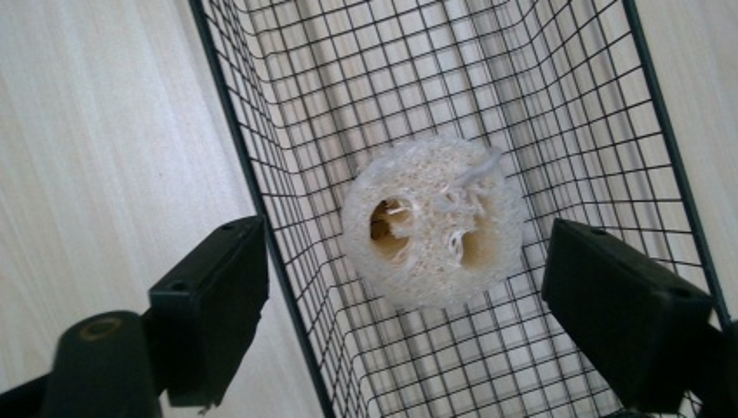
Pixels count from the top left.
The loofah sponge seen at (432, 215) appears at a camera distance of 13 centimeters.
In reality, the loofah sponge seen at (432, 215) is 6 centimeters wide.
